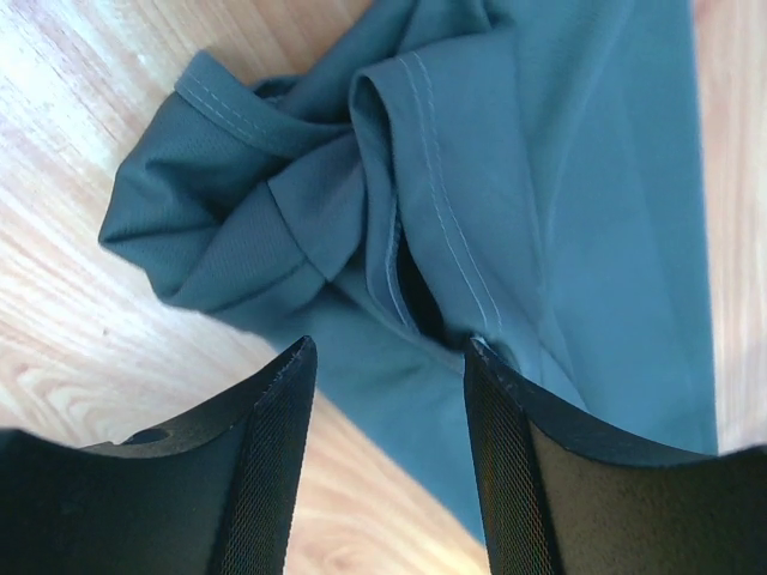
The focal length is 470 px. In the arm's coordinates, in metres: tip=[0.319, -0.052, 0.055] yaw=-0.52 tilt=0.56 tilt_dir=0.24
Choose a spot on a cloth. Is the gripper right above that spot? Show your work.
Cloth: at (481, 168)
Where the gripper would land: (351, 307)
Gap right in the picture ≈ 0.042 m
Gap up in the picture ≈ 0.052 m
Picture right, in the arm's axes = (cos(yaw), sin(yaw)) = (cos(-0.52), sin(-0.52)) = (0.868, -0.497)
Picture up, in the arm's axes = (-sin(yaw), cos(yaw)) = (0.497, 0.868)
Move = gap right × picture right + gap up × picture up = 0.042 × (0.868, -0.497) + 0.052 × (0.497, 0.868) = (0.062, 0.024) m
New position = tip + move = (0.319, -0.052) + (0.062, 0.024) = (0.381, -0.028) m
Length of the move = √(0.062² + 0.024²) = 0.066 m
Lined up (within 0.02 m)? 0.066 ≥ 0.02, so no
